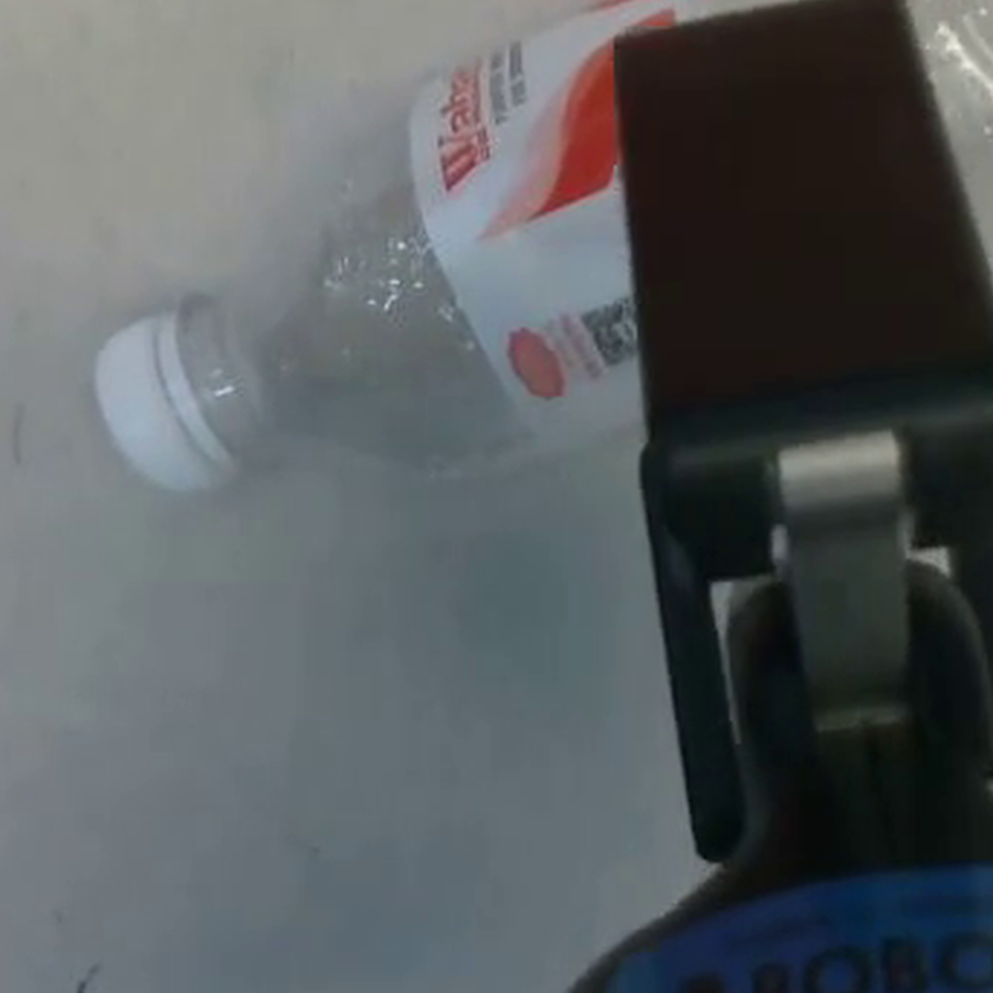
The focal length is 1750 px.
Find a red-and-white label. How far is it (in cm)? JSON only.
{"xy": [513, 131], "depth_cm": 26.7}
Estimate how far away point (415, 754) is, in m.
0.42
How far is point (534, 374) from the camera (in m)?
0.28
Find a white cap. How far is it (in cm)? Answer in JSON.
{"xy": [166, 438], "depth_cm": 30.6}
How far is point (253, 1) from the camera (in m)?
0.30
